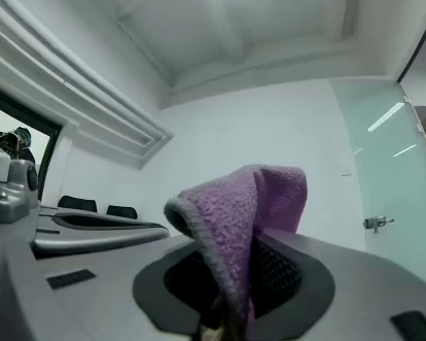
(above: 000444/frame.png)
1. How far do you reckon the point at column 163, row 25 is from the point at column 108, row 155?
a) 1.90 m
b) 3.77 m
a
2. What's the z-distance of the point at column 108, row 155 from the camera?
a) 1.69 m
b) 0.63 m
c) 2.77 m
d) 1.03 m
a
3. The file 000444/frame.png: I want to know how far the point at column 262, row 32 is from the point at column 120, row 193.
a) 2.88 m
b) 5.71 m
a
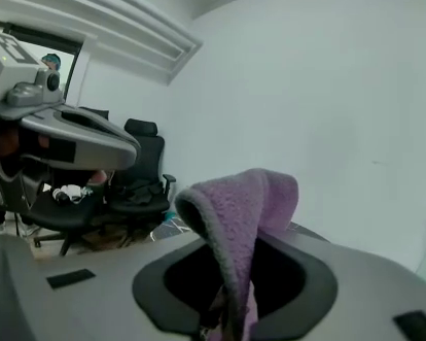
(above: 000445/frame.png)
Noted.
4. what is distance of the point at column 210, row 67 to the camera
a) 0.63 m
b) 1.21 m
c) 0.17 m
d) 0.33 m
b
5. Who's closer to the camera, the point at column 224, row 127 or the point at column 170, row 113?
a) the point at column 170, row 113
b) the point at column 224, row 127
b
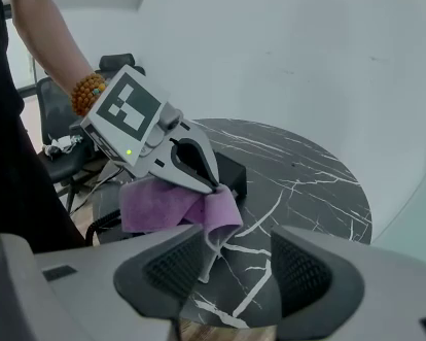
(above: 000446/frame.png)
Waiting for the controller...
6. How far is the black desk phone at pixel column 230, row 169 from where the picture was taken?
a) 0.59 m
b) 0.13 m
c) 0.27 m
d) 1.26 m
c
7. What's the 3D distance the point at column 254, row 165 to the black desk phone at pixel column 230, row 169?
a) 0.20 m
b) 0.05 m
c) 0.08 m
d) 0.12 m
a
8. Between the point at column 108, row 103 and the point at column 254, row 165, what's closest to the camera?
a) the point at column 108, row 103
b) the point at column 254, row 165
a
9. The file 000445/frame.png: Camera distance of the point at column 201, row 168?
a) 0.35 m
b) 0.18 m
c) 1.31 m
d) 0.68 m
c
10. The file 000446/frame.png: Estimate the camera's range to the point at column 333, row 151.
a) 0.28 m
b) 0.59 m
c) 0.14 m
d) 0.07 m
b
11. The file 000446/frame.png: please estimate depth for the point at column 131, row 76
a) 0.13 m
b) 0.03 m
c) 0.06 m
a
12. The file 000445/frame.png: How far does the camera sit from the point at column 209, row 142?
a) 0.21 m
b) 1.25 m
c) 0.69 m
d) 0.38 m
b
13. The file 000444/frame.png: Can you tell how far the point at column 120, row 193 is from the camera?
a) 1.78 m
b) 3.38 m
a
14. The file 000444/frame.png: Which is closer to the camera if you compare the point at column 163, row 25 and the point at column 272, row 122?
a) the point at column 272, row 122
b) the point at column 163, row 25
a
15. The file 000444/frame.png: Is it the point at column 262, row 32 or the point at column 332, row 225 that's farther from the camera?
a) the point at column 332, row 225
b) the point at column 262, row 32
b
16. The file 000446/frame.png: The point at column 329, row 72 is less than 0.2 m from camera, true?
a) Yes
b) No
b
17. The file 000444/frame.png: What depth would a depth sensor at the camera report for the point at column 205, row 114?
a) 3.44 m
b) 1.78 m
b
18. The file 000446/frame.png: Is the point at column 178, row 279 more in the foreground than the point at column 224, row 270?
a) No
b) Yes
b
